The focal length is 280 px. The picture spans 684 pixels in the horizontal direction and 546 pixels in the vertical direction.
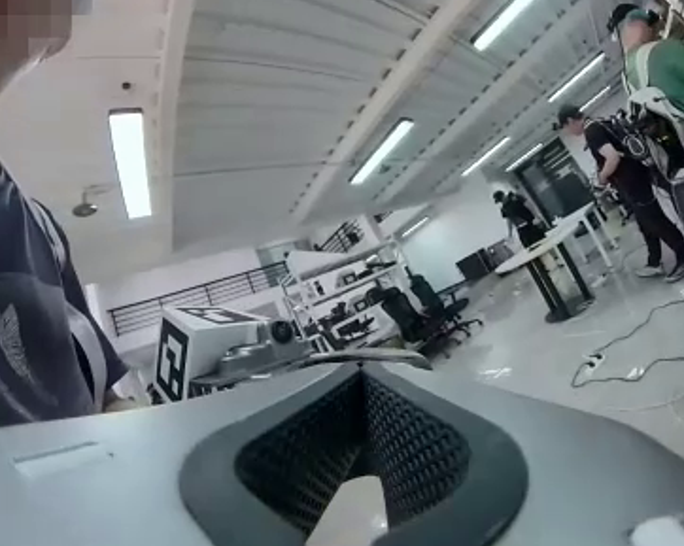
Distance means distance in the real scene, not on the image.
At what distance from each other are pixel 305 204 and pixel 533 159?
4.213 m

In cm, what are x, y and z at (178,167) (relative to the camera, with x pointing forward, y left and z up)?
(235.0, 152.9, 92.4)

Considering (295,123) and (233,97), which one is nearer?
(233,97)

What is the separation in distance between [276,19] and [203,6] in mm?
479

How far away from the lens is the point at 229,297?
544.5cm

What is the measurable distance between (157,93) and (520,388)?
330.5 cm

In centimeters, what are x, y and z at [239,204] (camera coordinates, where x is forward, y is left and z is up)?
(348.0, 131.8, 83.2)

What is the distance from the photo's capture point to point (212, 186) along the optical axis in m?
2.862

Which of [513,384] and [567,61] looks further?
[567,61]

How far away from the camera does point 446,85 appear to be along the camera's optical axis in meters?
2.760

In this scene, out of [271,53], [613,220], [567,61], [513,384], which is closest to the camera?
[271,53]

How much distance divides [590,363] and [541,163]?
425.7cm

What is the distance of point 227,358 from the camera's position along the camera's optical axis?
182 millimetres

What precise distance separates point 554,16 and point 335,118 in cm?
294.6

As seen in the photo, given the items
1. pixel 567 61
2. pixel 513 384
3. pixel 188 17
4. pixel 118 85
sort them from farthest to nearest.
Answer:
pixel 567 61, pixel 513 384, pixel 118 85, pixel 188 17

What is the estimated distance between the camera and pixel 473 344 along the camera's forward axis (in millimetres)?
3430

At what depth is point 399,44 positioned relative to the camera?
192.8 centimetres

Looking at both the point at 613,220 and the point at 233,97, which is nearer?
the point at 233,97

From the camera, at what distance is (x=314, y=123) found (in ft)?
8.515

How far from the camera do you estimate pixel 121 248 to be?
123.38 inches

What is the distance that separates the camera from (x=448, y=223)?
5.181m

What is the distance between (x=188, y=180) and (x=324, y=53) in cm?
177.9

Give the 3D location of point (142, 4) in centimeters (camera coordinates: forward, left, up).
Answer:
(94.7, 110.6, 134.5)
